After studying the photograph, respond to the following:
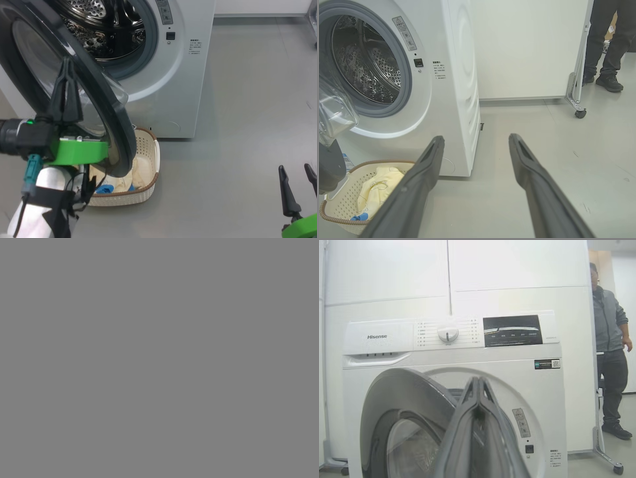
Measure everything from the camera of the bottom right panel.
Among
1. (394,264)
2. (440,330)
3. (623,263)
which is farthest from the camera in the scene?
(623,263)

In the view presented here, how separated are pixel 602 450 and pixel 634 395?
2.419 meters

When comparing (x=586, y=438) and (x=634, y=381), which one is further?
(x=634, y=381)

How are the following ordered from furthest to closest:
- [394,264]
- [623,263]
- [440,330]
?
[623,263], [394,264], [440,330]

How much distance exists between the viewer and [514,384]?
39.4 cm

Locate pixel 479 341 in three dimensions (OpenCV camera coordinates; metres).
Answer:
(0.005, -0.040, 0.378)

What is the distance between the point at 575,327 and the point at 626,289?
8.428 ft

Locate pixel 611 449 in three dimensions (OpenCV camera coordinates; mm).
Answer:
(997, 670, 1187)

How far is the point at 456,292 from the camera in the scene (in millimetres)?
974

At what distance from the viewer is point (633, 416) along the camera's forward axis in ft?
5.760

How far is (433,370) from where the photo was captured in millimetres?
393

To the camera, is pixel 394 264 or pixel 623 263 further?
pixel 623 263

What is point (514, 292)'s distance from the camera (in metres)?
0.998

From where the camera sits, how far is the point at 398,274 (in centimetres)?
96.3

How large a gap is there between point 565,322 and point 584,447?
849 mm

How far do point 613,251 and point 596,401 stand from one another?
290.3 centimetres

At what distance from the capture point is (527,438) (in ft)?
1.383

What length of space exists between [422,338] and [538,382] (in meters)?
0.295

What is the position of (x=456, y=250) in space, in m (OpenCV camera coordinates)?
(-0.129, -0.654, 0.957)

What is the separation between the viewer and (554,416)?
40.5cm

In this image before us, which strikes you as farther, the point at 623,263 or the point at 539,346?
the point at 623,263

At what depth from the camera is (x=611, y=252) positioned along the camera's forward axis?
8.311 feet

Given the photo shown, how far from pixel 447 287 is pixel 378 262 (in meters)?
0.455
